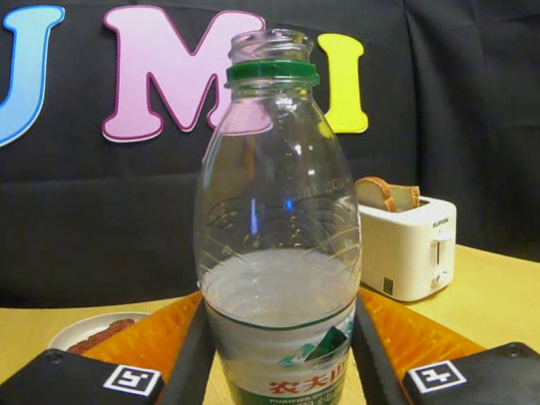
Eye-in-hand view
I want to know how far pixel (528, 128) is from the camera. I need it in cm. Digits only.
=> 71.8
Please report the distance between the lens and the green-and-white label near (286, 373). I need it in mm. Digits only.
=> 109
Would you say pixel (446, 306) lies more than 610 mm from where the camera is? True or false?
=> false
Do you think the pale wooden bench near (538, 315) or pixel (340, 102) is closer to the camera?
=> pale wooden bench near (538, 315)
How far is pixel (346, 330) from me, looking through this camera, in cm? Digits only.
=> 11.6
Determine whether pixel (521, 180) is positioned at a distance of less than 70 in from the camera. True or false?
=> true
